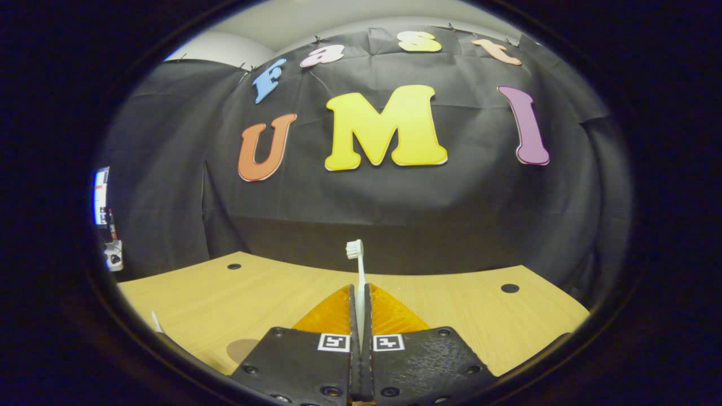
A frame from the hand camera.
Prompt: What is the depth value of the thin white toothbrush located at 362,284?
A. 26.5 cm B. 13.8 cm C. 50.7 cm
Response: B

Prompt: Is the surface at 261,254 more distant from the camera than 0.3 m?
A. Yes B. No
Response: A

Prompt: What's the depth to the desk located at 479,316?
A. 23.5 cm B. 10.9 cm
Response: A

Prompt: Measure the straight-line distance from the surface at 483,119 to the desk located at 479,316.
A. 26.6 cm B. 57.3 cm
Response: B

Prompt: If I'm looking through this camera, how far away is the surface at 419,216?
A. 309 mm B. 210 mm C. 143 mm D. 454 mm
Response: D

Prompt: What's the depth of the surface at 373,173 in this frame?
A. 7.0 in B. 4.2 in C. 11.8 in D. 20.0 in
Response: D

